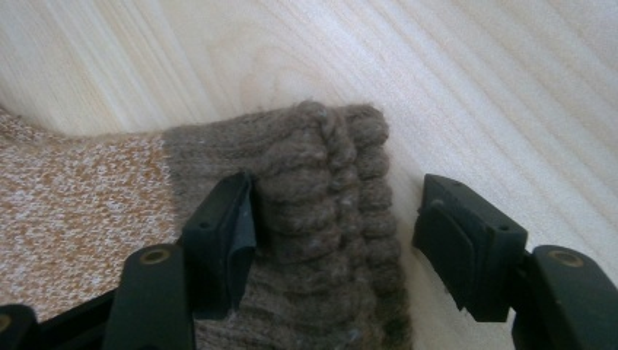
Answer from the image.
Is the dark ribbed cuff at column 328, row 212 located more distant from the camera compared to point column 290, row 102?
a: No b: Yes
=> a
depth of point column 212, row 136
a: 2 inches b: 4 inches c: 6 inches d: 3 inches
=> b
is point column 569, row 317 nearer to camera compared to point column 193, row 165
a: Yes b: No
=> a
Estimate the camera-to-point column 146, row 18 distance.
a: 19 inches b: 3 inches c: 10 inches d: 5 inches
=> d
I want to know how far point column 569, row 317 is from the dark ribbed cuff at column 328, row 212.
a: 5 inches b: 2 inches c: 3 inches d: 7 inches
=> b
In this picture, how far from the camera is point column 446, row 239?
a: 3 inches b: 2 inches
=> a
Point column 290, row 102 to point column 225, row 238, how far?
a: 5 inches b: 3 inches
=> b
